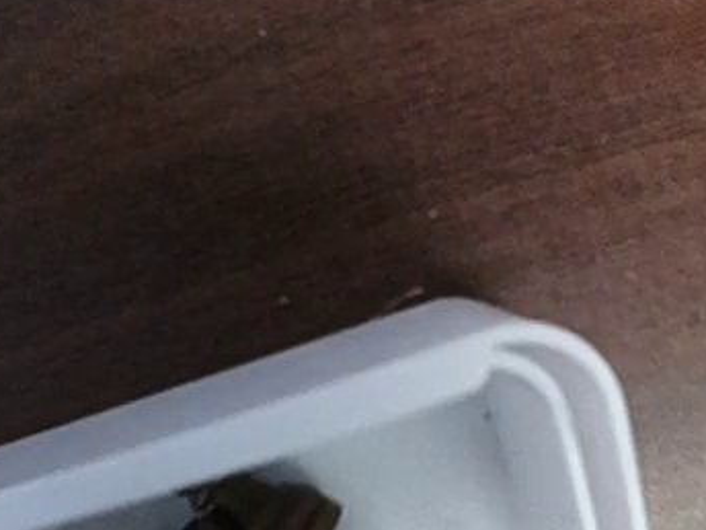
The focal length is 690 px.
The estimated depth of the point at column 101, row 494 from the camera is 67 mm.
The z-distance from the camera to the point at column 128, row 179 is 108 mm.
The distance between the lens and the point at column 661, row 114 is 110 mm.
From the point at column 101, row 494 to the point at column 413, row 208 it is 64 mm.
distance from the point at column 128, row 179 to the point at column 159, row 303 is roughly 21 mm
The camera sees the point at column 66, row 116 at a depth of 107 mm.
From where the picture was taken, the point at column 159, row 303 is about 109 mm away.
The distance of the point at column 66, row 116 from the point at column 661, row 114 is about 100 mm.
